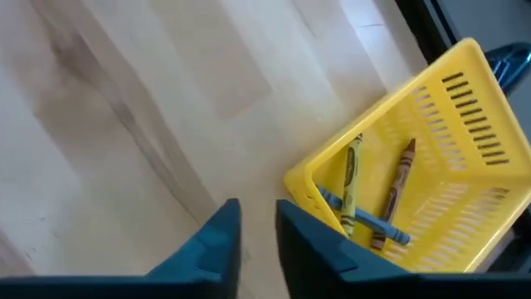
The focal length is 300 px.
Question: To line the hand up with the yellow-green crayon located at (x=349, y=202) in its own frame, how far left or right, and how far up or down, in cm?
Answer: 6.3 cm right / 3.5 cm down

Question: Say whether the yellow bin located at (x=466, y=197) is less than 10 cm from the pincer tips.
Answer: No

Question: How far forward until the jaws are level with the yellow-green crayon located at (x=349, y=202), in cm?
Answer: Approximately 7.8 cm

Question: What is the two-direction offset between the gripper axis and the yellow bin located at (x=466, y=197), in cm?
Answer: 15.9 cm right / 4.4 cm down

